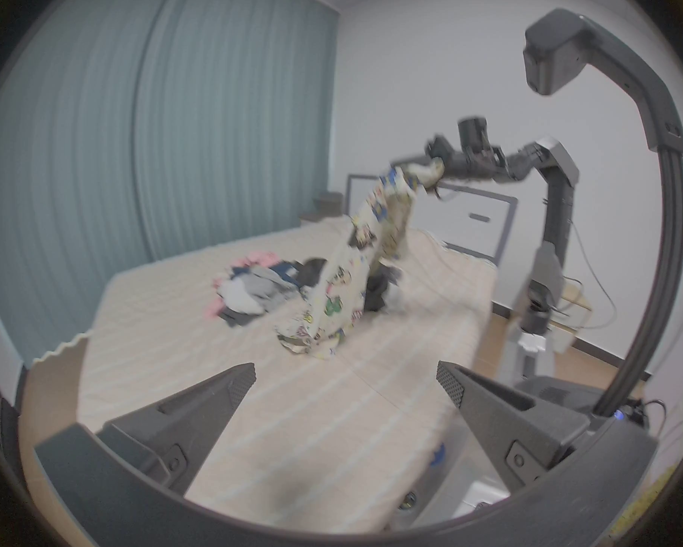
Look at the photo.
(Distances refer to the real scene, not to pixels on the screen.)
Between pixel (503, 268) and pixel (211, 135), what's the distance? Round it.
Roughly 2.30 m
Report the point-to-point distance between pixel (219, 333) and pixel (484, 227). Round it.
Roughly 1.54 m
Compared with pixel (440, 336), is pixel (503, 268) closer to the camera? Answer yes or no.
No
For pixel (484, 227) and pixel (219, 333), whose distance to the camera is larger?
Pixel (484, 227)
